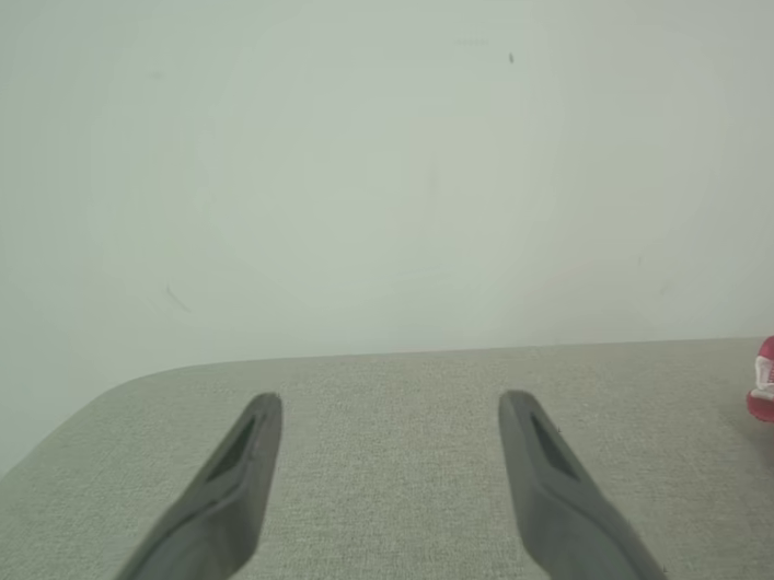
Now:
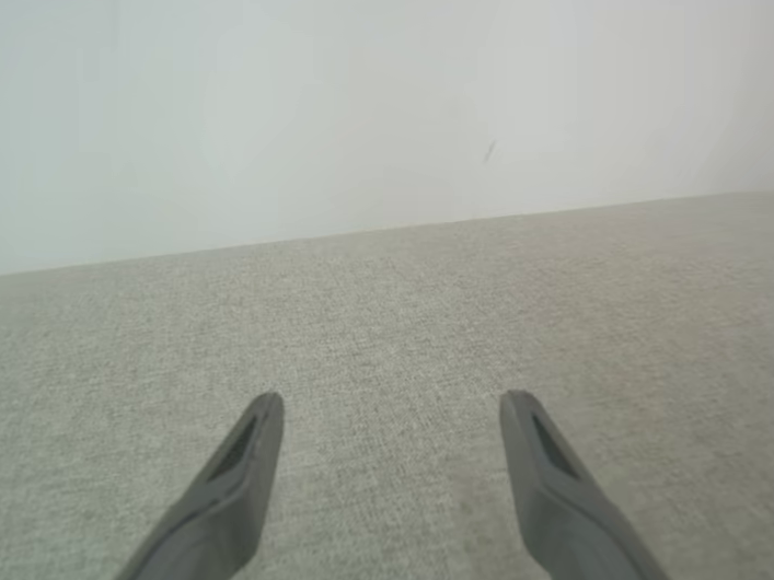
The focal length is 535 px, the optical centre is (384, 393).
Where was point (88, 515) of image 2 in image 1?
[467, 464]
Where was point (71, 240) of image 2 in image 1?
[373, 331]
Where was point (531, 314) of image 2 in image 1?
[676, 406]
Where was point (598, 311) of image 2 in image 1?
[717, 408]
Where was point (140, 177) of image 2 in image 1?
[423, 296]
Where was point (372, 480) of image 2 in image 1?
[586, 467]
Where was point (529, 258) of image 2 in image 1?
[683, 373]
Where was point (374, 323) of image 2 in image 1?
[586, 402]
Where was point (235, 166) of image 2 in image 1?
[484, 291]
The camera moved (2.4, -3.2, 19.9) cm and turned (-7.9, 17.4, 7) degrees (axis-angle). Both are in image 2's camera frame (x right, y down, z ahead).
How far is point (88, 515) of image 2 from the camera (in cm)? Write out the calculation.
Match in image 1: (467, 464)
Lens distortion: small
With the camera's turn undone = (467, 464) rotated by (7.9, -17.4, -7) degrees = (307, 389)
Parallax in x = 307 - 88 = 219 px
Pixels from centre = 307 - 384 = -77 px
Depth = (focal length × move right - pixels from centre × move ahead) / parallax = (535 × 2.4 - (-77) × 19.9) / 219 = (1284 - (-1532.3)) / 219 = 2816.3 / 219 = 12.9 cm
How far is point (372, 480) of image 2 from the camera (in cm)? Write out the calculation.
Match in image 1: (586, 467)
Lens distortion: small
With the camera's turn undone = (586, 467) rotated by (7.9, -17.4, -7) degrees = (417, 376)
Parallax in y = 376 - 480 = -104 px
Pixels from centre = 376 - 393 = -17 px
Depth = (focal length × move down - pixels from centre × move ahead) / parallax = (535 × (-3.2) - (-17) × 19.9) / (-104) = (-1712 - (-338.3)) / (-104) = -1373.7 / (-104) = 13.2 cm
